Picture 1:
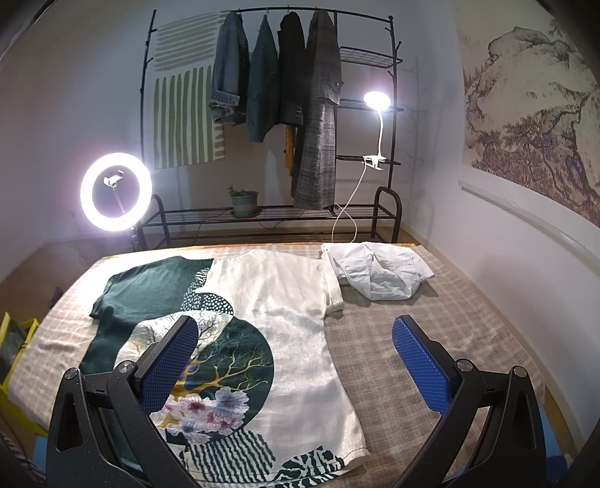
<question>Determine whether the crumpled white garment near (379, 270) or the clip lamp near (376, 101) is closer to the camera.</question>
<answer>The crumpled white garment</answer>
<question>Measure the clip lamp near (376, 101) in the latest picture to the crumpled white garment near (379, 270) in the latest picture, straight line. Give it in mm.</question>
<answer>Roughly 726 mm</answer>
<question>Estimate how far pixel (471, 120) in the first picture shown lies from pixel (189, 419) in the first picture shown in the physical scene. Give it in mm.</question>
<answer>Roughly 1461 mm</answer>
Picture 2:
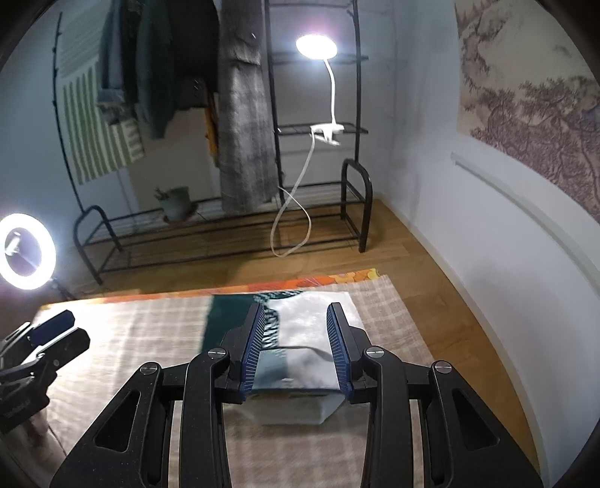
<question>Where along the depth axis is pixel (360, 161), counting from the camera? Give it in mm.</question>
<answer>Roughly 1281 mm</answer>
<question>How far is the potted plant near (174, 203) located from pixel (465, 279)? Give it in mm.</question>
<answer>Roughly 1256 mm</answer>
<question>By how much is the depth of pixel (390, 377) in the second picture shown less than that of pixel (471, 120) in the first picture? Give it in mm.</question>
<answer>711 mm</answer>
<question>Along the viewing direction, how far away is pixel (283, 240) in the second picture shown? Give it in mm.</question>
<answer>Roughly 1137 mm</answer>
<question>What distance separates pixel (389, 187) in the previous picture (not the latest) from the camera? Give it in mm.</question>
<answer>Roughly 1217 mm</answer>
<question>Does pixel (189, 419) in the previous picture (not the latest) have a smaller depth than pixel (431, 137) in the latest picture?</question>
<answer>Yes</answer>
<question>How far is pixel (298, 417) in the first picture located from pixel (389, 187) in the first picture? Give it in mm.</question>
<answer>Roughly 1257 mm</answer>
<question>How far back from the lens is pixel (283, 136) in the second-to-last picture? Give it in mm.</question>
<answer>Roughly 1391 mm</answer>
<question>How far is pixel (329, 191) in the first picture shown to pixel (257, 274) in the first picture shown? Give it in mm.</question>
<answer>Roughly 670 mm</answer>
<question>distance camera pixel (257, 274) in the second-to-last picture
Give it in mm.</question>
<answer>Roughly 535 mm</answer>
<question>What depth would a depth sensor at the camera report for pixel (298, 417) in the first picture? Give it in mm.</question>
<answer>Roughly 233 mm</answer>
